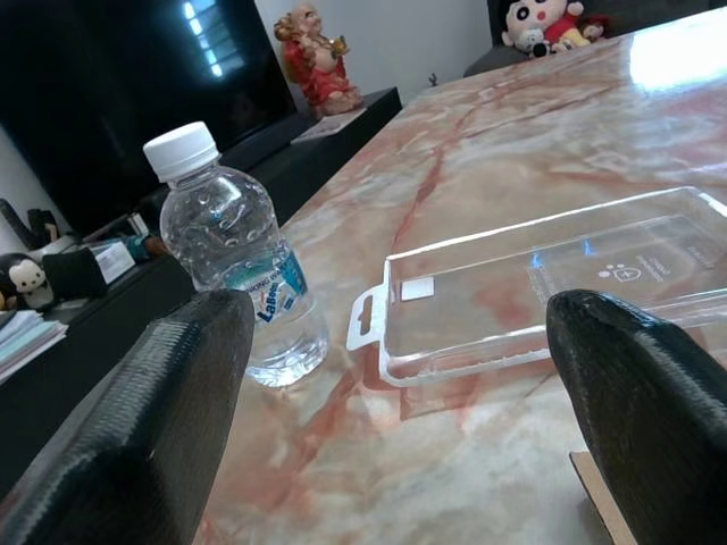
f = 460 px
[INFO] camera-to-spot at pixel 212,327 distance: 3 in
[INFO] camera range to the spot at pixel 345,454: 7 in
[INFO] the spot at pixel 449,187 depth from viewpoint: 15 in
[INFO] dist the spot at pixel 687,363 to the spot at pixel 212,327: 3 in
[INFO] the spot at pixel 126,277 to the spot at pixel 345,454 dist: 33 in
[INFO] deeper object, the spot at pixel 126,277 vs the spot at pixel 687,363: The spot at pixel 126,277
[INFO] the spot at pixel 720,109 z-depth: 13 in
